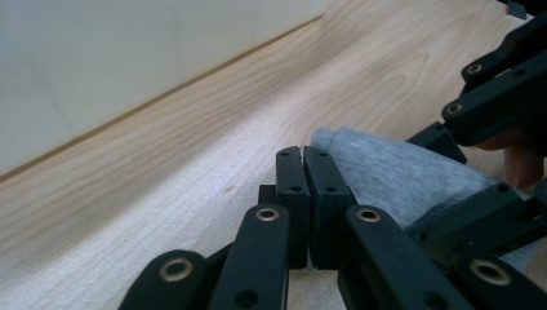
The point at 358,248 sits 0.060 m from the camera.
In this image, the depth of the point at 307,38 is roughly 0.218 m.
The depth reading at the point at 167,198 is 0.118 m.
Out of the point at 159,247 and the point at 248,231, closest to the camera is the point at 248,231.
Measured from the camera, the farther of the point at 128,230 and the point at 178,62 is the point at 178,62.
